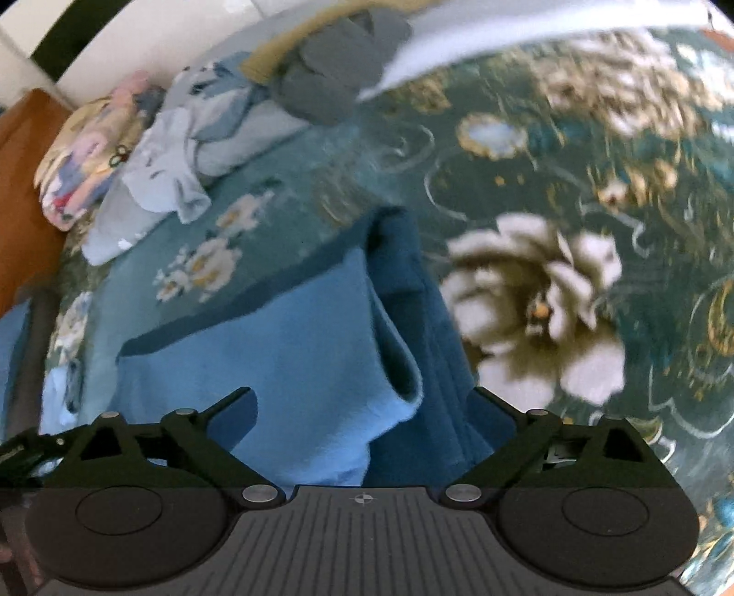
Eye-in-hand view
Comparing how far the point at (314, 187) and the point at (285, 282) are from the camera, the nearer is the point at (285, 282).
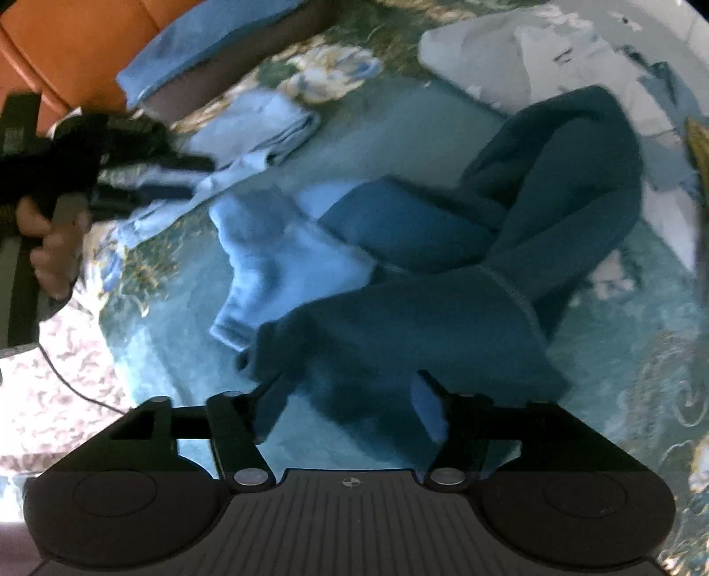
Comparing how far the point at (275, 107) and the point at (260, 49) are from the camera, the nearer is the point at (275, 107).
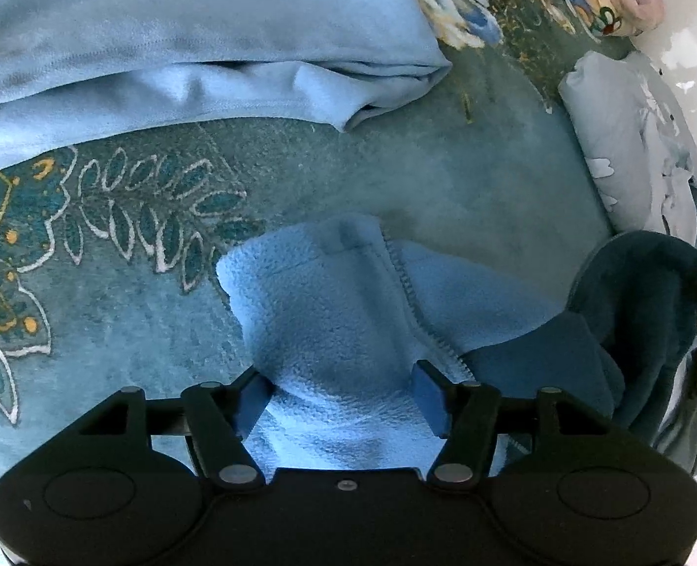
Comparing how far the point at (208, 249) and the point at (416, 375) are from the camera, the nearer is the point at (416, 375).
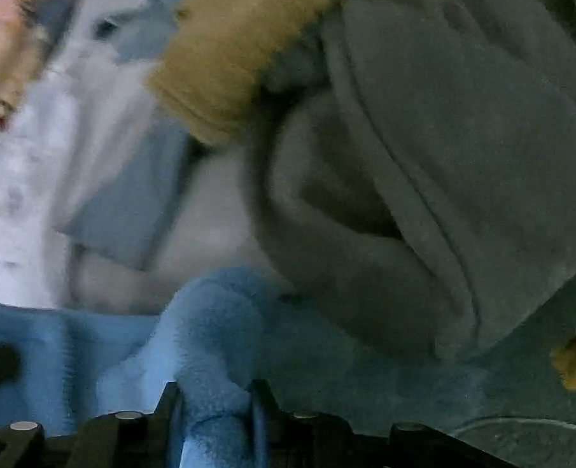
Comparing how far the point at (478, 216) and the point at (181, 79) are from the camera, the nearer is the point at (478, 216).
